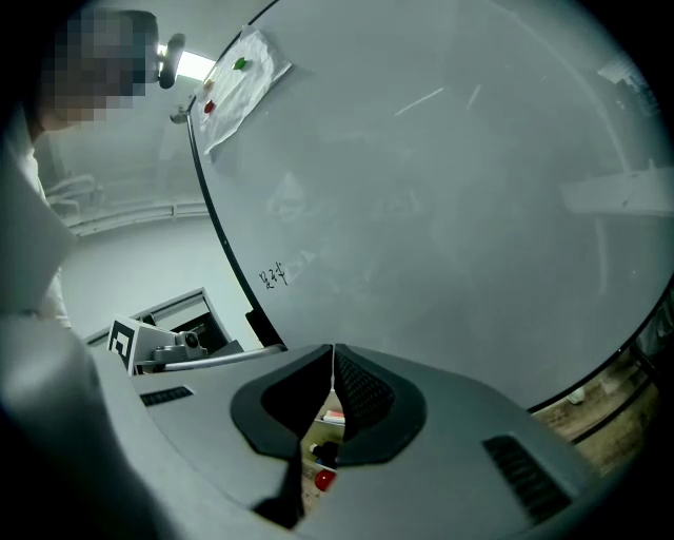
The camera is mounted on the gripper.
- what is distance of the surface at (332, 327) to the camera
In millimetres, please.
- About 177 millimetres
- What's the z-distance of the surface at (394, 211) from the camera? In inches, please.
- About 5 inches
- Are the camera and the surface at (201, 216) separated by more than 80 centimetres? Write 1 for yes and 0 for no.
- 1
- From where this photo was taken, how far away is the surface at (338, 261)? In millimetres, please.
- About 151 millimetres
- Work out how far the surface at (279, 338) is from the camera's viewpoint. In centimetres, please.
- About 23 centimetres
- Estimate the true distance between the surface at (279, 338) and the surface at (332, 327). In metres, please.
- About 0.10 metres
